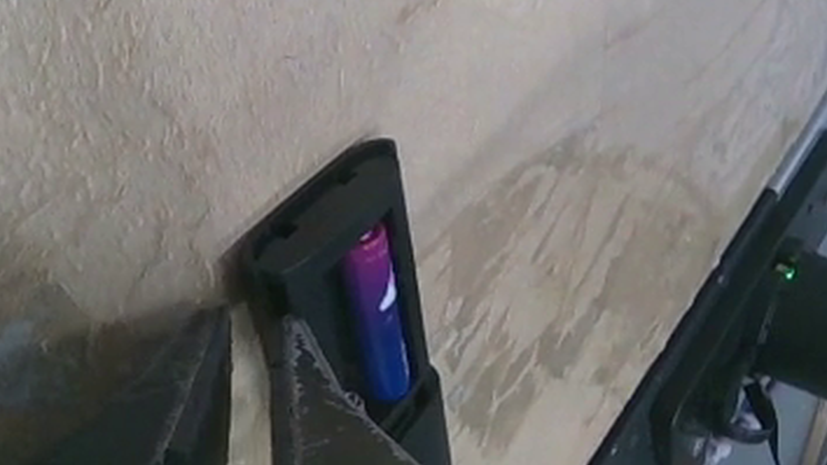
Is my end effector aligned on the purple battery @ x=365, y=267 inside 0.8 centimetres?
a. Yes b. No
b.
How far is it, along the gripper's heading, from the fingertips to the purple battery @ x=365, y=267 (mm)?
17 millimetres
